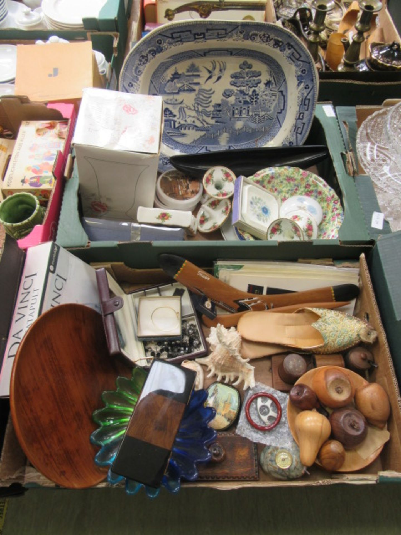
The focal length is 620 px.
Query: What's the biggest dimension of the white gift box at 117,152?
Result: That's around 226 mm.
Query: Before I go further, how long is the blue and white willow pattern platter at 225,84?
Result: Roughly 391 mm at its longest.
Query: What would you say the width of the wooden dark oval dish at 62,393 is?
Result: Around 176 mm, I'd say.
Query: The white gift box at 117,152 width?
Result: Roughly 148 mm.
Query: How far does the white gift box at 117,152 lie from the point of view of this shot?
Result: Roughly 1060 mm.
Query: Camera-to-wooden dark oval dish at 62,393 range?
Result: Approximately 922 mm.
